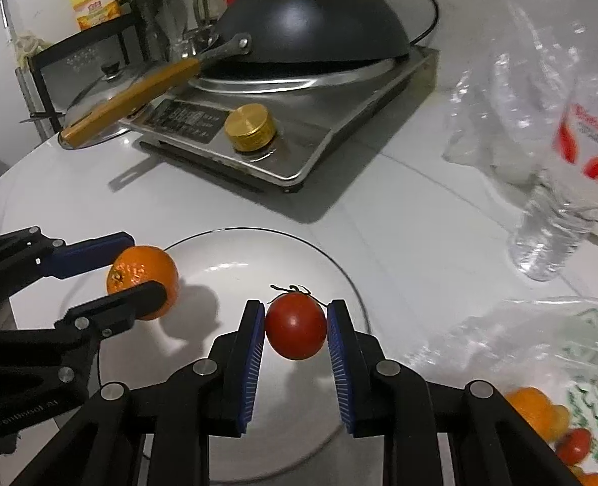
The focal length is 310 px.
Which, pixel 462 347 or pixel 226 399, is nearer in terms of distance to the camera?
pixel 226 399

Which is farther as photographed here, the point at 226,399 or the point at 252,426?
the point at 252,426

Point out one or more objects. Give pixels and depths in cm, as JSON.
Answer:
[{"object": "plate", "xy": [249, 250], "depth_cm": 22.9}, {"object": "red tomato", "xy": [295, 326], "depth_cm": 11.6}]

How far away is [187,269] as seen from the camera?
22.6cm

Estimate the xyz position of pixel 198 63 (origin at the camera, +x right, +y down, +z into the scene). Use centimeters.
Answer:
(-11.7, -20.7, 30.3)

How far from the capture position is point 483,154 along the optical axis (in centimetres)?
30.1

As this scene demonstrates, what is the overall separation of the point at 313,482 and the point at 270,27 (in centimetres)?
42.1

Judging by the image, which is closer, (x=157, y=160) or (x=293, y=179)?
(x=293, y=179)

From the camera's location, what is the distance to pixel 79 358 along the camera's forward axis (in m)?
0.10

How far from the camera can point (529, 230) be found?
0.20m

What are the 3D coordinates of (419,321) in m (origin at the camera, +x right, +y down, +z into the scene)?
(0.086, 0.056, 0.205)

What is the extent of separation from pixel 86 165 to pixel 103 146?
0.167ft

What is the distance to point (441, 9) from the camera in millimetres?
372

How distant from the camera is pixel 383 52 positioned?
32.1 centimetres

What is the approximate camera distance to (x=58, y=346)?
93 mm

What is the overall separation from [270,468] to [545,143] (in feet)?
0.98

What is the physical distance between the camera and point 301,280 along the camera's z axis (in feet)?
0.71

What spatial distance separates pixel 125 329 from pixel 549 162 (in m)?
0.28
